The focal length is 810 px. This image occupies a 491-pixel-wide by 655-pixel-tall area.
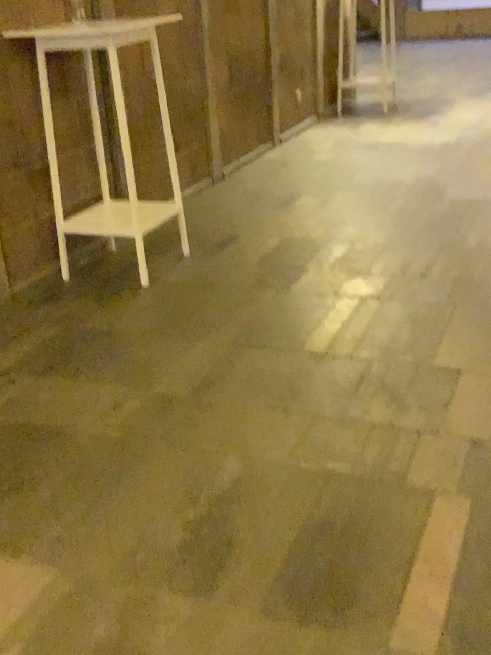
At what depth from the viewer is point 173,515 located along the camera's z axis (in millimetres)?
2227

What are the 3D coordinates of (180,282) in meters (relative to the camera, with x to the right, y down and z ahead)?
(-0.32, -0.22, 4.00)

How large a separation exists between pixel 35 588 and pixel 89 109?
286 cm

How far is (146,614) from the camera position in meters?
1.91

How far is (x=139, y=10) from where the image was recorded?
471 centimetres

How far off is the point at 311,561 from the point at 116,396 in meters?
1.13

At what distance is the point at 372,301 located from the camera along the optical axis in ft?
11.6

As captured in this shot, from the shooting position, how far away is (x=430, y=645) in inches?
69.5

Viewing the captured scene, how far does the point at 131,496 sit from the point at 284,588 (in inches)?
22.4

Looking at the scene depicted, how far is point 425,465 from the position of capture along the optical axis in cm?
240

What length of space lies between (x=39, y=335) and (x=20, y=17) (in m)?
1.47

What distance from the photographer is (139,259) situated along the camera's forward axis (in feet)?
12.8

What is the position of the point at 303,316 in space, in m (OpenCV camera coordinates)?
(0.25, -0.05, 3.47)

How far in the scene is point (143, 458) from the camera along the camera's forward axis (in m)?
2.51

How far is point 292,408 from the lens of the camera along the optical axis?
9.09 feet

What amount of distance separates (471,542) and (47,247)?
2702mm

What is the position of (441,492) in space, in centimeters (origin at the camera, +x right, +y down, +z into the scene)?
(54, 46, 227)
